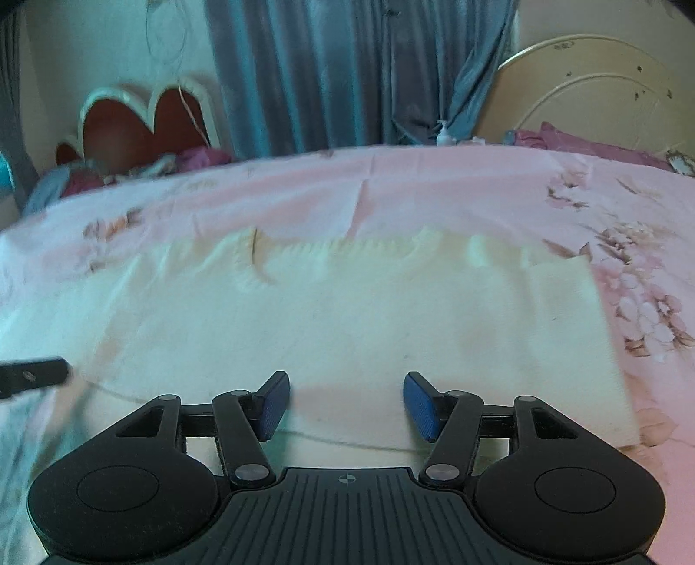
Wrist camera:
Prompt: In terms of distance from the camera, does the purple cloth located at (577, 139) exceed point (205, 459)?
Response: yes

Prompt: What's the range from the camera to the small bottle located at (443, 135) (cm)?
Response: 116.8 cm

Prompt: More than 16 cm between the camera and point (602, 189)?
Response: yes

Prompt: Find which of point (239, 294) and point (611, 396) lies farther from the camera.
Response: point (239, 294)

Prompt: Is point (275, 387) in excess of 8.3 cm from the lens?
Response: yes

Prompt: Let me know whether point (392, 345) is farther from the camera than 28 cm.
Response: no

